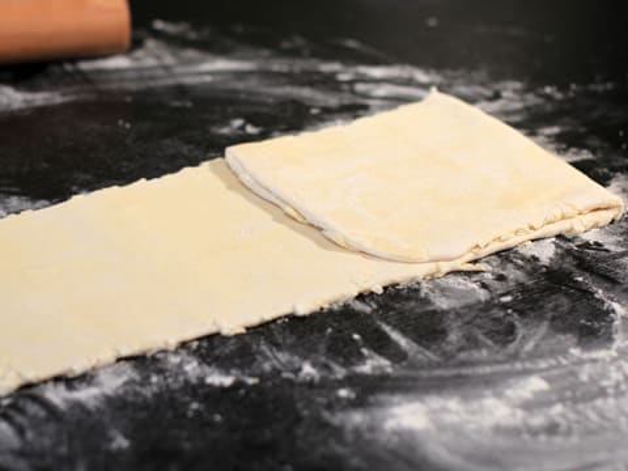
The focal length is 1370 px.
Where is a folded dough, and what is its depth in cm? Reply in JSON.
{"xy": [423, 185], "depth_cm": 73.0}
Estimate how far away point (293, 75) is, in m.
0.912
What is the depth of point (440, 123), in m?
0.790
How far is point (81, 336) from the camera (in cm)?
63.2
